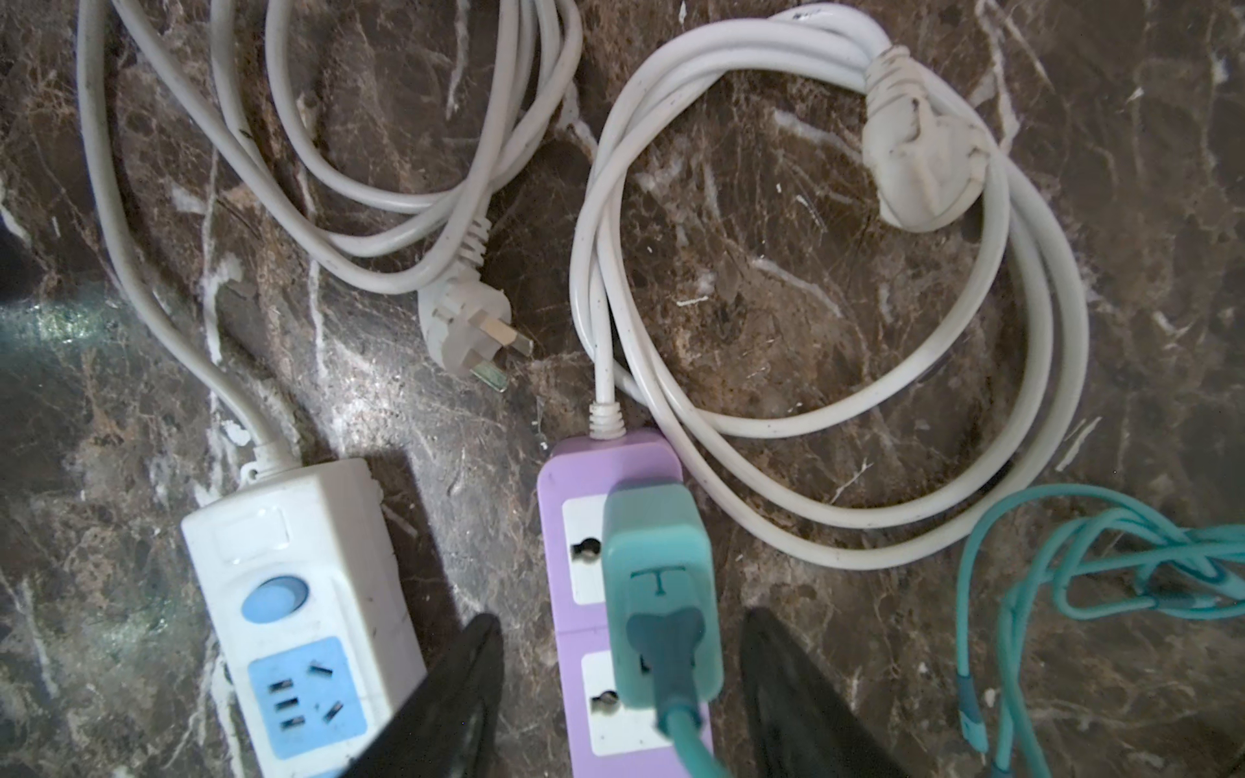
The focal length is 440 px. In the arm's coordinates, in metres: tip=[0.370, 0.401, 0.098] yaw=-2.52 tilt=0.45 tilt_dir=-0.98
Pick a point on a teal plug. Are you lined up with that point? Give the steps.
Teal plug: at (654, 549)
Where the gripper would land: (617, 629)
Offset right in the picture ≈ 0.008 m
Offset up in the picture ≈ 0.015 m
Picture right, in the arm's axes = (cos(yaw), sin(yaw)) = (cos(-2.52), sin(-2.52)) = (-0.813, -0.582)
Picture up, in the arm's axes = (-sin(yaw), cos(yaw)) = (0.582, -0.813)
Move = offset right * picture right + offset up * picture up = 0.008 * (-0.813, -0.582) + 0.015 * (0.582, -0.813) = (0.002, -0.017) m
New position = tip + move = (0.370, 0.401) + (0.002, -0.017) = (0.372, 0.384) m
Distance to move = sqrt(0.002^2 + (-0.017)^2) = 0.017 m
Lined up (within 0.02 m)? 0.017 < 0.02, so yes
